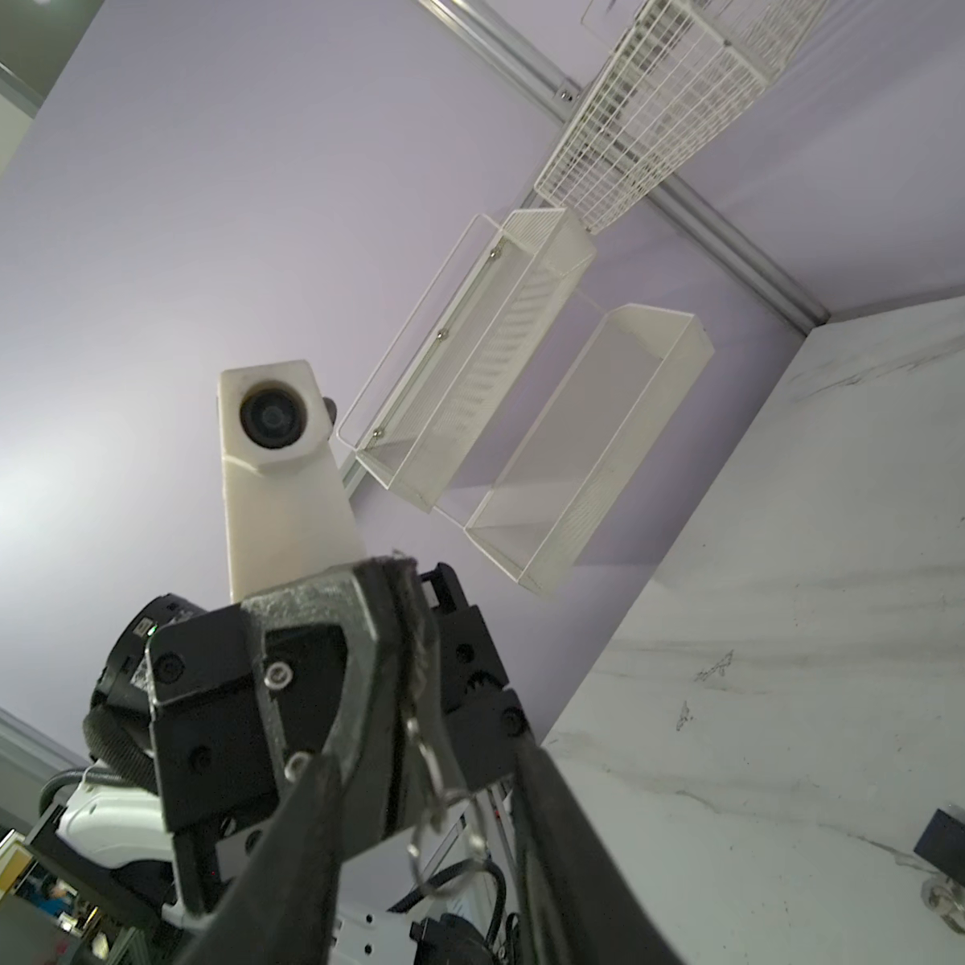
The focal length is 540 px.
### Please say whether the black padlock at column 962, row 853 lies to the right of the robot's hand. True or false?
True

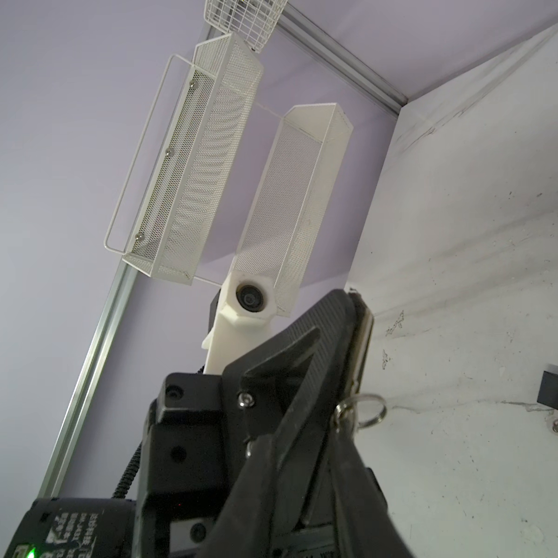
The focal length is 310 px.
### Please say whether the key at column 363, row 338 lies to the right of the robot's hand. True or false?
True

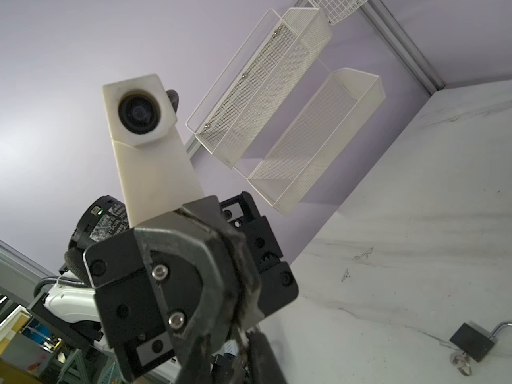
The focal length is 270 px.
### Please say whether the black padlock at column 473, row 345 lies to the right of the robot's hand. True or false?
True

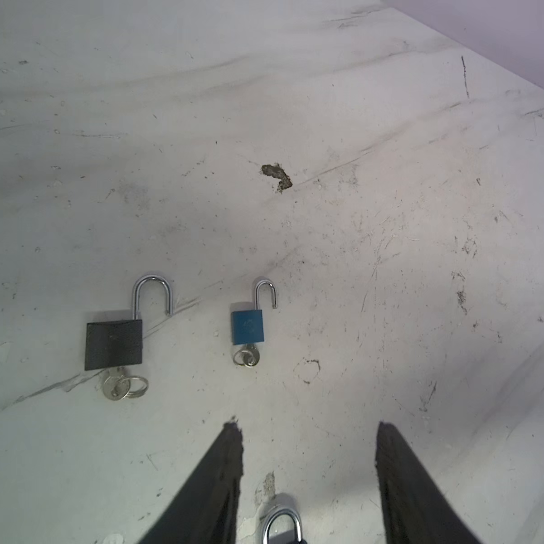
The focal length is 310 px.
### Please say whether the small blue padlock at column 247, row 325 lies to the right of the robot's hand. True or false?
False

